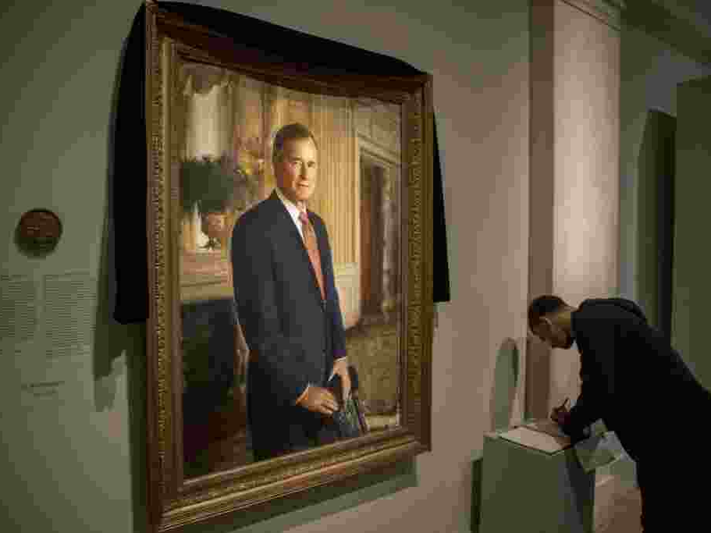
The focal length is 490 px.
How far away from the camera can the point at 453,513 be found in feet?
8.88

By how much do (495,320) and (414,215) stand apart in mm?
936

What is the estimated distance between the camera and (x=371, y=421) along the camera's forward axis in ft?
7.45

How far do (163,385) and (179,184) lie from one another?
0.69 metres

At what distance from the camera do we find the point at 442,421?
263 centimetres

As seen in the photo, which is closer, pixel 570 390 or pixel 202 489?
pixel 202 489

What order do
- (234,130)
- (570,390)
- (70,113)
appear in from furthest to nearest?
(570,390)
(234,130)
(70,113)

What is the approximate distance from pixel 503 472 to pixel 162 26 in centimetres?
249

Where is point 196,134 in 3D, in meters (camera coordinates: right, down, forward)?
(-0.57, -0.47, 1.73)

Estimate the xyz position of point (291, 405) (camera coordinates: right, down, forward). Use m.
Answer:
(-0.26, 0.57, 1.99)

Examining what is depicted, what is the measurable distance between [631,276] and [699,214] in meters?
0.71

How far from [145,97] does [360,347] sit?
1336 millimetres

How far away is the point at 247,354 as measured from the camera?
1.87 metres

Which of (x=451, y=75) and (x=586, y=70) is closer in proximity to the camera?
(x=451, y=75)

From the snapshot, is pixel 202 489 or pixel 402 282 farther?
pixel 402 282

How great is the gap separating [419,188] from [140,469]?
1.66m

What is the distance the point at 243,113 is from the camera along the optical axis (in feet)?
6.04

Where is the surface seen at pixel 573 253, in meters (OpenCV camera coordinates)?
(1.37, -0.08, 3.08)

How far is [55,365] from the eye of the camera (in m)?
1.53

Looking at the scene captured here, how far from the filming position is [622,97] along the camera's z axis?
3.85m

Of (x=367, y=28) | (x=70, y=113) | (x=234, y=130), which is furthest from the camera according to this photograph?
(x=367, y=28)

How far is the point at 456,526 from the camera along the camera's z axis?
2.73 meters

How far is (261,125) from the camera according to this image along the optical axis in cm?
189
